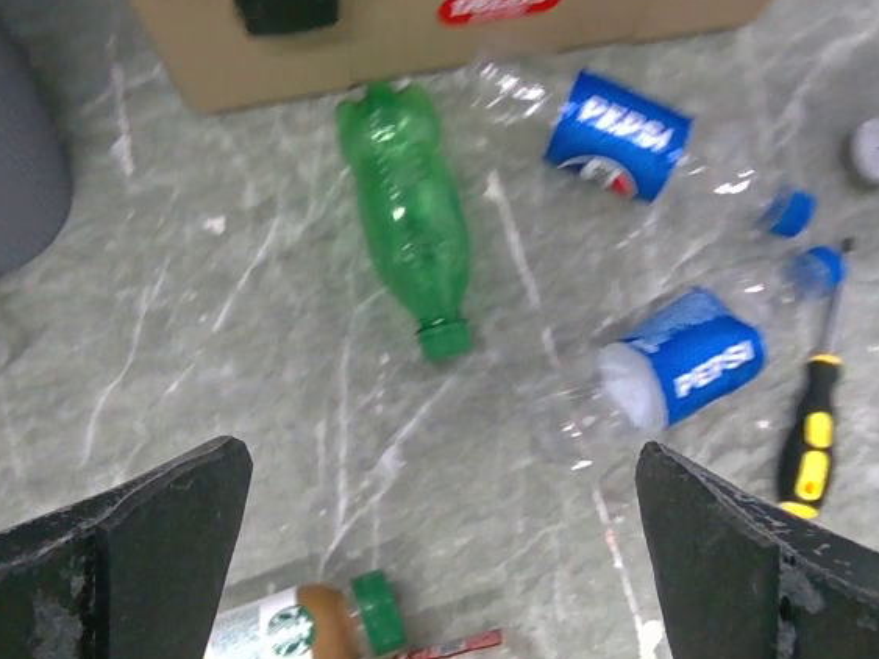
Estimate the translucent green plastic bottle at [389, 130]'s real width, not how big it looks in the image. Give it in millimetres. 56 millimetres.
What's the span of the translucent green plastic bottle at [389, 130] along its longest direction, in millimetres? 160 millimetres.
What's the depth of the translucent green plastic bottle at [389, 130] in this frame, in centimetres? 37.6 centimetres.
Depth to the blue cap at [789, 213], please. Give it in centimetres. 42.5 centimetres.
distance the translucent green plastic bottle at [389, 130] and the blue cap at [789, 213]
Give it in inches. 10.0 inches.
